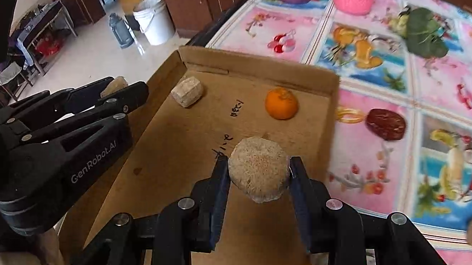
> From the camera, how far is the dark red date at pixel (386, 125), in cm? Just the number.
18.6
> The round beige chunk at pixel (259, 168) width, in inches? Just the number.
1.4
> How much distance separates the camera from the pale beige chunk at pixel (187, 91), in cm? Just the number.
23.3
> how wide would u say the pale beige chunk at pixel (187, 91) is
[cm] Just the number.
3.5
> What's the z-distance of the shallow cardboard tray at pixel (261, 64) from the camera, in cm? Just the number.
23.8
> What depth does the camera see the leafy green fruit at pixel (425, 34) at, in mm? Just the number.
249
